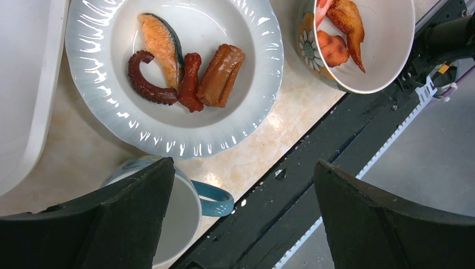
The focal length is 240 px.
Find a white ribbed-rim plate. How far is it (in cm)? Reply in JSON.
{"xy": [170, 131], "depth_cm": 24.7}
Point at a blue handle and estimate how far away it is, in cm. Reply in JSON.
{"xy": [218, 208], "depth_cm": 21.9}
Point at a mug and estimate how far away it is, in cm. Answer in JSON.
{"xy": [189, 207], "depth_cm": 19.9}
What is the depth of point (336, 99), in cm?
36.1
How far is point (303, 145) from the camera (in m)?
0.35
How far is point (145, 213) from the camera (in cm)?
10.8
